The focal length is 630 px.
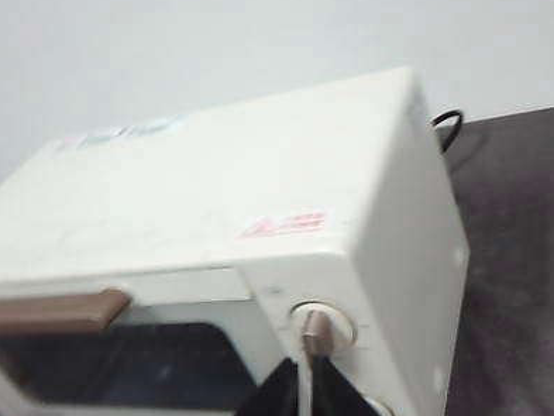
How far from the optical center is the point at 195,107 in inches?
33.84

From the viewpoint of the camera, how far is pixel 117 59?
0.844m

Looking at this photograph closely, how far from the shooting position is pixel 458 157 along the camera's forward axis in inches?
27.82

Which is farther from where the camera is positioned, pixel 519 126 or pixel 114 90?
pixel 114 90

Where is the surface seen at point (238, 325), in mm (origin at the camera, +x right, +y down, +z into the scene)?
(-22, 67, 363)

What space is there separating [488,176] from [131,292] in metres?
0.423

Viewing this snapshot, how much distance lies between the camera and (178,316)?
37.4 centimetres

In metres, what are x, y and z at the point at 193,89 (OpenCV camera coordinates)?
(-0.109, -0.155, 0.842)

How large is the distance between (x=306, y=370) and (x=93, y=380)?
0.187m

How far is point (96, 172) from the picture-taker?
49.4 cm

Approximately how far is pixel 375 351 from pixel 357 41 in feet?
1.599

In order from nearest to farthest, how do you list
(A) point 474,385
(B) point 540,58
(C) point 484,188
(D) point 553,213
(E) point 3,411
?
(A) point 474,385 → (E) point 3,411 → (D) point 553,213 → (C) point 484,188 → (B) point 540,58

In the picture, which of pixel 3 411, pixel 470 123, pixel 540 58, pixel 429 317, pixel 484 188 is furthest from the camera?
pixel 470 123

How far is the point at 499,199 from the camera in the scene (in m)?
0.616

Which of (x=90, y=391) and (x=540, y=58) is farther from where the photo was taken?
(x=540, y=58)

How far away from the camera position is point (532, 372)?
0.442 meters

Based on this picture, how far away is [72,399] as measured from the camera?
493 mm

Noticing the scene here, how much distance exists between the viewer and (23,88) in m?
0.918

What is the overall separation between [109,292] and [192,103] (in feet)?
1.715

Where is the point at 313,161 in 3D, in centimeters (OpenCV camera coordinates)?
(2.2, -2.8, 38.2)

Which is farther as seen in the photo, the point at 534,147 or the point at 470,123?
the point at 470,123

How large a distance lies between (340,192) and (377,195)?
2.0 centimetres

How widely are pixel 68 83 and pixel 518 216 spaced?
24.44 inches
